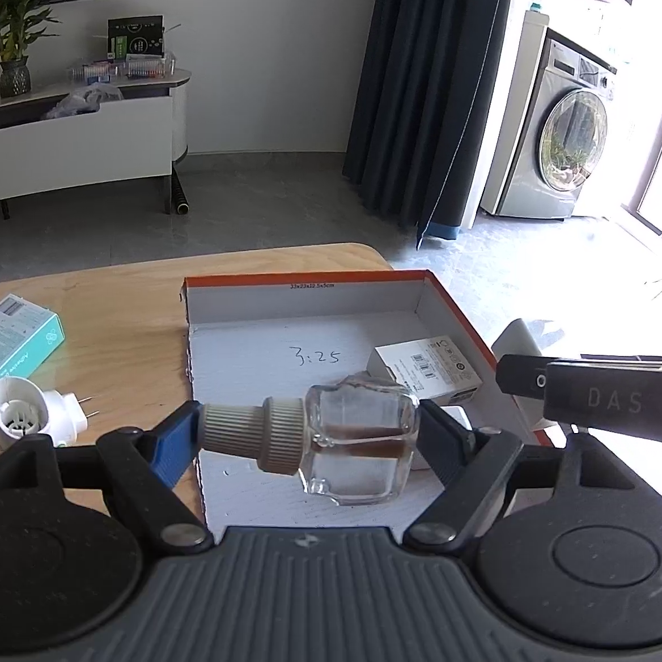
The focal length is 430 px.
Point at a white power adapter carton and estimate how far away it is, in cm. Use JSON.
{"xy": [432, 366], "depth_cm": 31.8}
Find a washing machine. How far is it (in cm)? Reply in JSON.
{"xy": [552, 136], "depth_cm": 142.0}
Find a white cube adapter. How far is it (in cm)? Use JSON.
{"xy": [20, 410], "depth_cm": 21.9}
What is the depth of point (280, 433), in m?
0.120
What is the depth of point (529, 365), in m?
0.155
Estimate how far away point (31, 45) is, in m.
0.966
